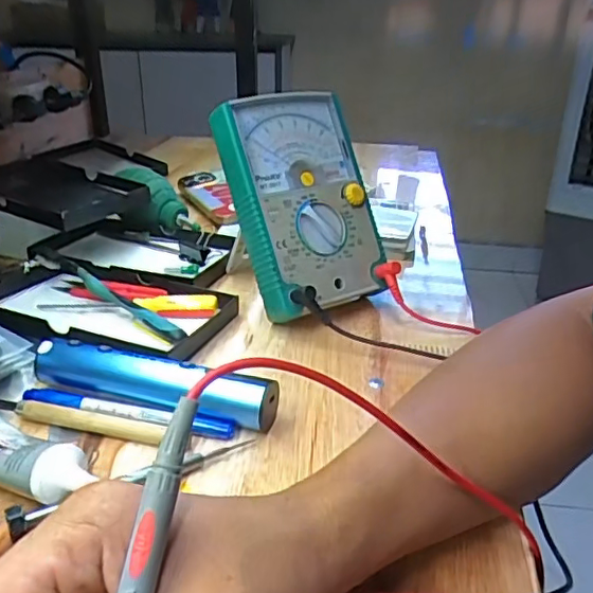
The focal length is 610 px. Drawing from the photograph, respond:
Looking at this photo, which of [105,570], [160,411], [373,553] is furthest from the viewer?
[160,411]

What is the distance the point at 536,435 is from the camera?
29.4 centimetres

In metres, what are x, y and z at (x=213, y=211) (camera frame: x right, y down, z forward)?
(-0.090, -0.092, 0.653)

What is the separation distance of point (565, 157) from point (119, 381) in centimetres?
188.6

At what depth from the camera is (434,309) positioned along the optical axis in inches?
98.34

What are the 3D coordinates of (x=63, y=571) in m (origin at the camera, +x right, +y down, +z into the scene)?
(-0.066, 0.078, 0.171)

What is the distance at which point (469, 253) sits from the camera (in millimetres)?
2107

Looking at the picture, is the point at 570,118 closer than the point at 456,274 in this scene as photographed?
Yes

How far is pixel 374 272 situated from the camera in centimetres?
47.2

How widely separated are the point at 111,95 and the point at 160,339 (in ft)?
5.403

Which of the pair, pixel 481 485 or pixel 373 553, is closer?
pixel 373 553

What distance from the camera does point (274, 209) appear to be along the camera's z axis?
17.49 inches

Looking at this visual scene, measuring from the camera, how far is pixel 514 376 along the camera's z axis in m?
0.299

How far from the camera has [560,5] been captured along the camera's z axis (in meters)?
1.713

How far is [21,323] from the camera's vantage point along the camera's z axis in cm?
42.4

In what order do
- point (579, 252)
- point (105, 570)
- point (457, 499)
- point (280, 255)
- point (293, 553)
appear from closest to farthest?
point (105, 570)
point (293, 553)
point (457, 499)
point (280, 255)
point (579, 252)

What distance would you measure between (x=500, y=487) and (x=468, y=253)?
6.302ft

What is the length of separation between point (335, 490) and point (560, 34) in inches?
80.08

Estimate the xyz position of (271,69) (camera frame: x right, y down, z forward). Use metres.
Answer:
(-0.075, -0.681, 1.818)

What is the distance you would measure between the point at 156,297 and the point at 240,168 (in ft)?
0.394

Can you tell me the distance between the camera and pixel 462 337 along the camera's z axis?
0.466 meters

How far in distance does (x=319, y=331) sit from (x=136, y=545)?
288 millimetres

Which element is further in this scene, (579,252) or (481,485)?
(579,252)
